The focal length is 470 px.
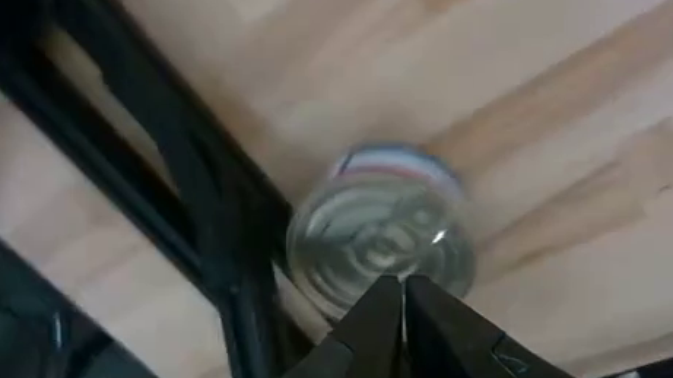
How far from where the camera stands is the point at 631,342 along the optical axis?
0.261 metres

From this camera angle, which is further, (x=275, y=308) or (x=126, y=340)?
(x=126, y=340)

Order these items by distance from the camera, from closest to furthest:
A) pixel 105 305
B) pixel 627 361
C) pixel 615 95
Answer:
1. pixel 615 95
2. pixel 627 361
3. pixel 105 305

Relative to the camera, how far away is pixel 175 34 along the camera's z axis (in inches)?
9.24

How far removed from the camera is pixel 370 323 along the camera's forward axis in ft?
0.252

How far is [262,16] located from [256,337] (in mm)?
146

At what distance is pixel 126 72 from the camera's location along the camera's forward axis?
0.751ft

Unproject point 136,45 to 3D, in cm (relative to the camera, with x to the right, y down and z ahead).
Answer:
(-9.2, -6.6, 22.5)

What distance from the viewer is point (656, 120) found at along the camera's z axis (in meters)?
0.203

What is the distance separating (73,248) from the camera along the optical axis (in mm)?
320

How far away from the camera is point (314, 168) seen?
0.253 m

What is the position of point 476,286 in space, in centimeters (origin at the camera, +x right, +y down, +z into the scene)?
(8.1, 5.6, 26.6)

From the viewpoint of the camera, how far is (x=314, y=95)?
0.234m

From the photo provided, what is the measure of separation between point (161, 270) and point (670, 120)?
29.6cm

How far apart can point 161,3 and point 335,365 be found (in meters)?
0.216

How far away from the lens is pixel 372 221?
20.8 cm

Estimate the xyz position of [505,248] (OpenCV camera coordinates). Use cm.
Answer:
(9.2, 3.2, 25.0)

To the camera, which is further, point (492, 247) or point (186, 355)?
point (186, 355)

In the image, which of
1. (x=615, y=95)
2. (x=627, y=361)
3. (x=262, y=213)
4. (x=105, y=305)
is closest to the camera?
(x=615, y=95)

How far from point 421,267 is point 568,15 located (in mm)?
123

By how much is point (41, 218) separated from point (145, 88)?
14.4 cm

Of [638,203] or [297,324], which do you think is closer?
[638,203]

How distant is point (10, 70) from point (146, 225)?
9.8 cm
